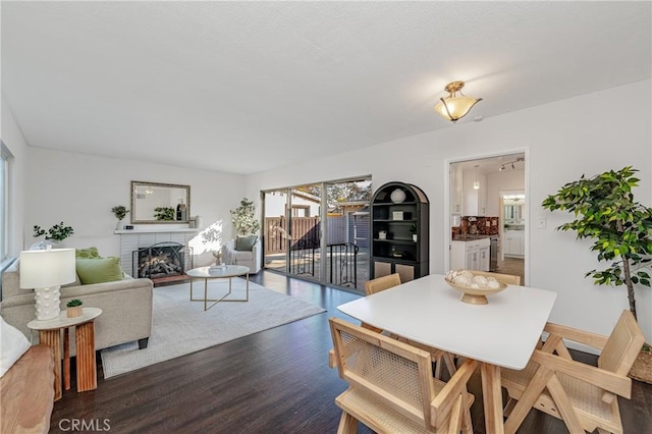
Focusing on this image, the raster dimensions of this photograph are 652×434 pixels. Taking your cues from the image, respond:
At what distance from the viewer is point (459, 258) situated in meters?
4.61

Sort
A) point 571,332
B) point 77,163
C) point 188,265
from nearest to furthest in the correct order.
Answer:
1. point 571,332
2. point 77,163
3. point 188,265

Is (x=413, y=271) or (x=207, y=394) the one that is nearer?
(x=207, y=394)

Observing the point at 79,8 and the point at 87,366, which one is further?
the point at 87,366

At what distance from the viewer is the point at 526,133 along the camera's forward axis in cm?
302

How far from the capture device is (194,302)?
13.7ft

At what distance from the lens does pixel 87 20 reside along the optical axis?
1685mm

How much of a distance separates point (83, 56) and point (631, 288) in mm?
4633

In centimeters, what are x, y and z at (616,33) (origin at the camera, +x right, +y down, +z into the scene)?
(189, -119, 181)

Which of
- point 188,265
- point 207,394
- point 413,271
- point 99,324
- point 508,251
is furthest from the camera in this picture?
point 508,251

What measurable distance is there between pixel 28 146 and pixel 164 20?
4.98 m

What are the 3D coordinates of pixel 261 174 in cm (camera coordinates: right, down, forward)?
(-162, -106, 695)

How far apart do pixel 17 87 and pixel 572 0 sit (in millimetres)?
4297

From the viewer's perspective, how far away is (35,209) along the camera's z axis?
4754 millimetres

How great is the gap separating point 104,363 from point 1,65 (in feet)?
8.34

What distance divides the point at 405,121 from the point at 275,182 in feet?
12.4

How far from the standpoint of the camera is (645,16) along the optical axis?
166 cm

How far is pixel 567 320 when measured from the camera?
2.78m

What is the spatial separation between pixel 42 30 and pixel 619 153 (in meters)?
4.58

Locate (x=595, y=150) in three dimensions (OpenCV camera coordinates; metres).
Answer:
(2.56, -0.63, 2.64)

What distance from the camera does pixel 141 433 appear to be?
1.67m

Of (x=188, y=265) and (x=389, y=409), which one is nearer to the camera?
(x=389, y=409)

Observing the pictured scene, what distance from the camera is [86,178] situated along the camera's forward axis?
17.1 ft
